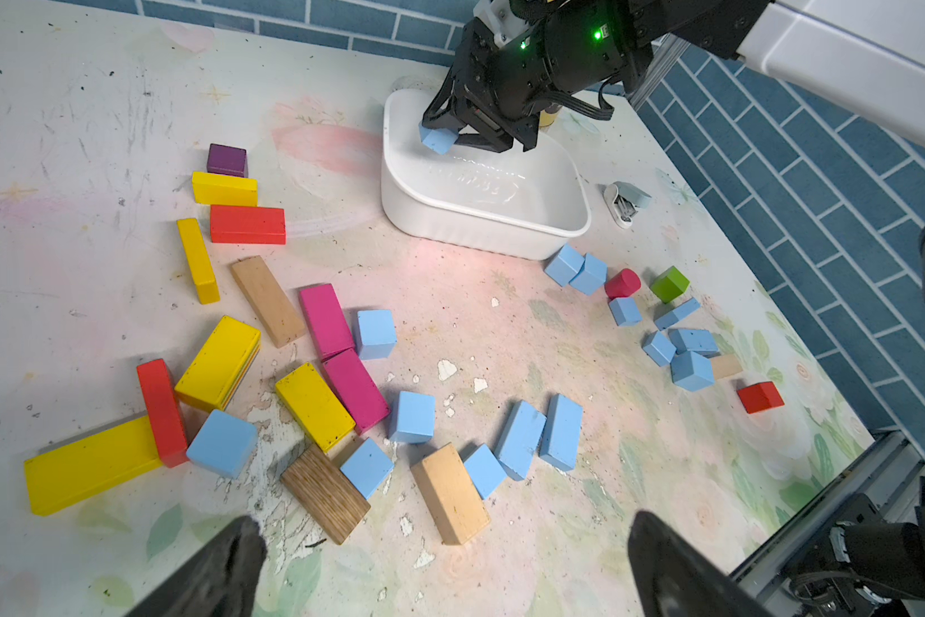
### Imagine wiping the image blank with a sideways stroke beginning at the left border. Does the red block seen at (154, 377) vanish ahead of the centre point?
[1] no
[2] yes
2

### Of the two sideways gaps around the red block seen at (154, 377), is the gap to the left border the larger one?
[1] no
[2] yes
1

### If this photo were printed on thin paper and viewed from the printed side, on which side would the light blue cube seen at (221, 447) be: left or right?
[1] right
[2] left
2

